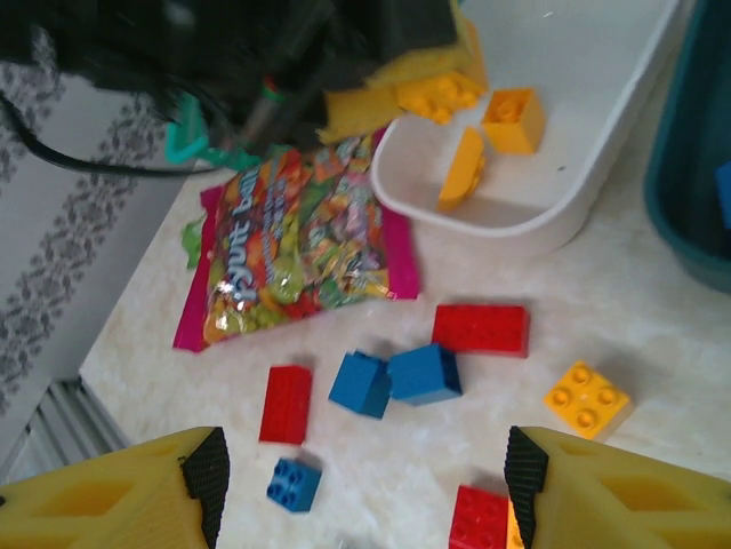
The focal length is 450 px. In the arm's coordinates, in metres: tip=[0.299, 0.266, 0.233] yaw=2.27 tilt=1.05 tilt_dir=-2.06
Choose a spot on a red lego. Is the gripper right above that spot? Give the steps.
Red lego: pixel (290, 382)
Where the gripper would land: (577, 489)
Gap right in the image ≈ -0.203 m
Gap up in the image ≈ 0.088 m
Image right, in the arm's axes = (cos(yaw), sin(yaw)) = (cos(2.27), sin(2.27)) = (-0.644, 0.765)
Image up, in the arm's axes = (-sin(yaw), cos(yaw)) = (-0.765, -0.644)
Move = gap right · image right + gap up · image up = -0.203 · (-0.644, 0.765) + 0.088 · (-0.765, -0.644) = (0.063, -0.212) m
New position = tip + move = (0.299, 0.266) + (0.063, -0.212) = (0.362, 0.054) m
Distance to move = √(0.063² + (-0.212)²) = 0.221 m
Lined up (within 0.02 m)? 0.221 ≥ 0.02, so no
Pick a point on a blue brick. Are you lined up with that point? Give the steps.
Blue brick: pixel (425, 374)
Where the gripper would land: (577, 489)
Gap right in the image ≈ -0.075 m
Gap up in the image ≈ 0.072 m
Image right, in the arm's axes = (cos(yaw), sin(yaw)) = (cos(2.27), sin(2.27)) = (-0.644, 0.765)
Image up, in the arm's axes = (-sin(yaw), cos(yaw)) = (-0.765, -0.644)
Move = gap right · image right + gap up · image up = -0.075 · (-0.644, 0.765) + 0.072 · (-0.765, -0.644) = (-0.007, -0.104) m
New position = tip + move = (0.299, 0.266) + (-0.007, -0.104) = (0.292, 0.162) m
Distance to move = √((-0.007)² + (-0.104)²) = 0.104 m
Lined up (within 0.02 m)? 0.104 ≥ 0.02, so no
